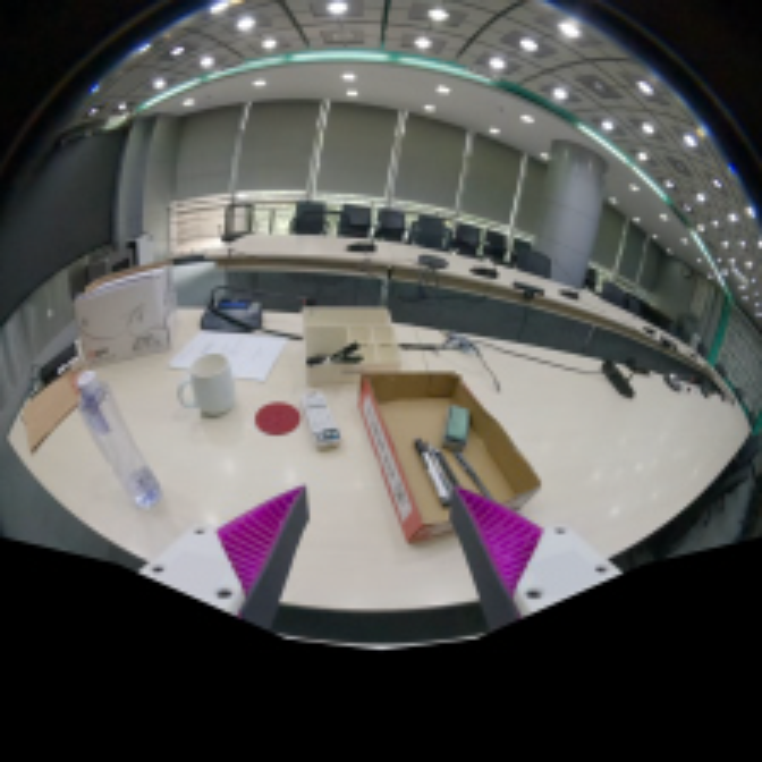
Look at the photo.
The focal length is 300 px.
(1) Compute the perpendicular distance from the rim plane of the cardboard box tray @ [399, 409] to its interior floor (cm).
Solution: 6.4
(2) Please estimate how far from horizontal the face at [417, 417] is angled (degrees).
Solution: 0
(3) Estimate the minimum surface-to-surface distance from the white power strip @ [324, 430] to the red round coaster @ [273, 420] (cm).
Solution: 1.0
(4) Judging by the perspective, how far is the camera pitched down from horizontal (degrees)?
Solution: 35
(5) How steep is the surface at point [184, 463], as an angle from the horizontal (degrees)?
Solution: 0
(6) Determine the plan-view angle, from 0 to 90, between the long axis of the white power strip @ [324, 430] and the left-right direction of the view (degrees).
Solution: 65
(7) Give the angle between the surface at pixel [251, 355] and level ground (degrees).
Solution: 1
